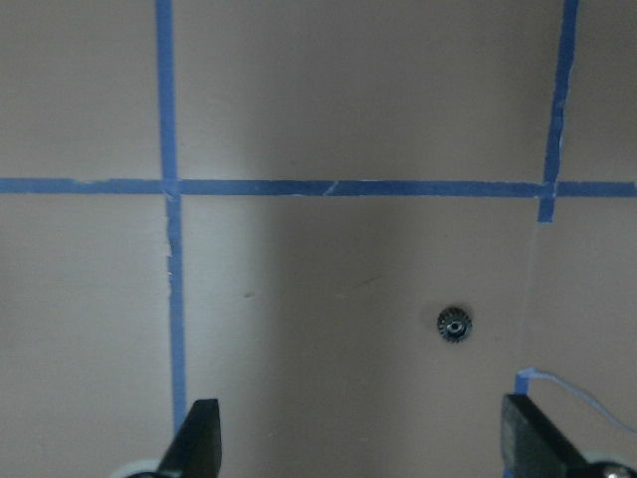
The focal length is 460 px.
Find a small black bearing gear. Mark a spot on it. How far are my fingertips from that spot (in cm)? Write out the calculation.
Where the fingertips would meet: pixel (356, 405), depth: about 16.0 cm
Small black bearing gear: pixel (454, 324), depth: about 28.0 cm
Forward = object depth - fingertip depth = 28.0 - 16.0 = 12.0 cm
Right of the fingertips: about 6.8 cm
Down from the fingertips: about -0.6 cm
Straight-line distance = sqrt(forward^2 + right^2 + down^2) = sqrt(12.0^2 + 6.8^2 + (-0.6)^2) = 13.8 cm
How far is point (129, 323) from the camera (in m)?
0.285
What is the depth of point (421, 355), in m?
0.286
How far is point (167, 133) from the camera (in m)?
0.260
